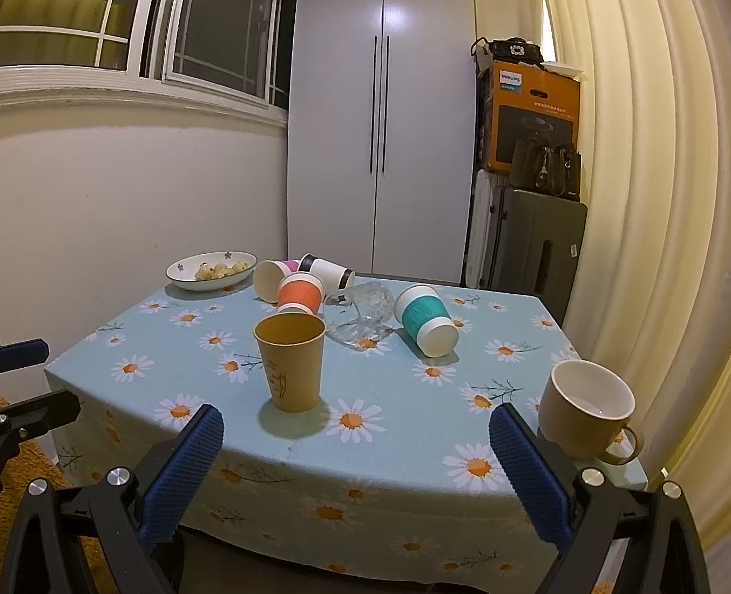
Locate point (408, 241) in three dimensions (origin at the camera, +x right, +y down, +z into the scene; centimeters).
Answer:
(23.4, -30.3, 178.9)

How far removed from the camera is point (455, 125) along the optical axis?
1517 millimetres

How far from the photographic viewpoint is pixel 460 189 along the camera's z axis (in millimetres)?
1638

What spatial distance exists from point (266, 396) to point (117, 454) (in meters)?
0.250

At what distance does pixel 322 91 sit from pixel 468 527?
1897 mm

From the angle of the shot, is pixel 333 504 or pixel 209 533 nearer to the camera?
pixel 333 504

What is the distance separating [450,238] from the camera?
1.745m

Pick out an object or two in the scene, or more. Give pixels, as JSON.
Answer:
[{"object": "beige mug", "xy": [587, 409]}]

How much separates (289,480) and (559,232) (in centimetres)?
129.0

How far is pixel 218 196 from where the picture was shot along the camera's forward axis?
1.203 m

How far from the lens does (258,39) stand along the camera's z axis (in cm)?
123.5

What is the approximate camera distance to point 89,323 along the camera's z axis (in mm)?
643

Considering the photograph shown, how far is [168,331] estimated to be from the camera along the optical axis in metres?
0.459

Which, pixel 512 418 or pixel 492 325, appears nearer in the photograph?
pixel 512 418

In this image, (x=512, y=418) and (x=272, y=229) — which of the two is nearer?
(x=512, y=418)

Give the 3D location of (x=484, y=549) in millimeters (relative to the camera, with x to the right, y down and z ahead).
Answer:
(128, 259, 255)

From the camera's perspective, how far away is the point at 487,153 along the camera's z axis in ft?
4.474

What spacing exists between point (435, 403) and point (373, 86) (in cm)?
169.1
